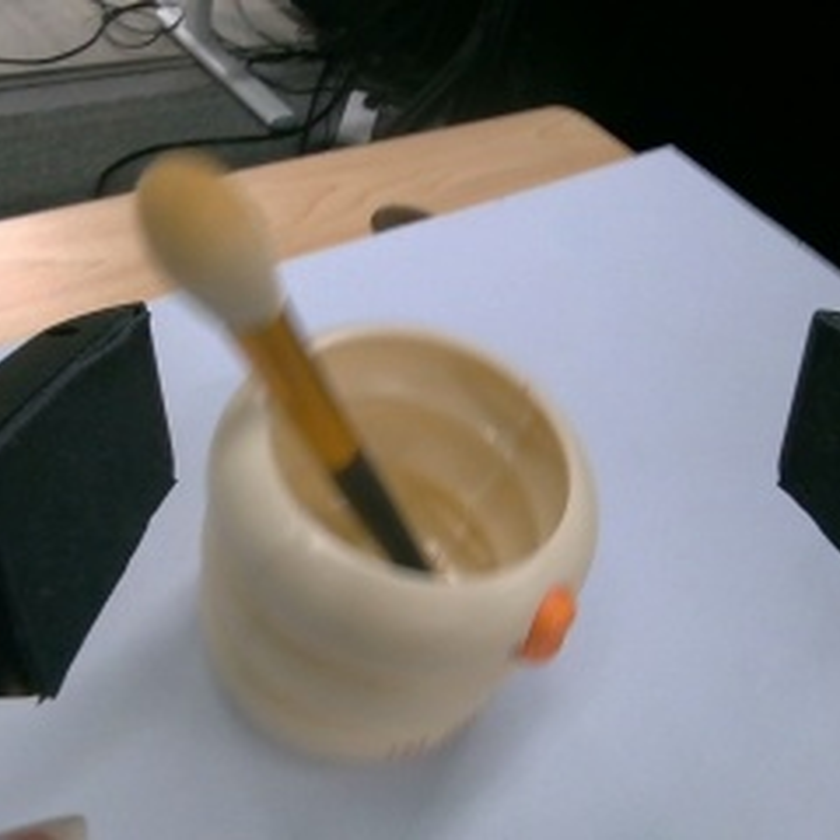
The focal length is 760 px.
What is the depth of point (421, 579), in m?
0.162
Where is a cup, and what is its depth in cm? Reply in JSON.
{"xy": [365, 649], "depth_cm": 16.7}
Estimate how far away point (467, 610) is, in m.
0.162
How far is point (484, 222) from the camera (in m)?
0.447
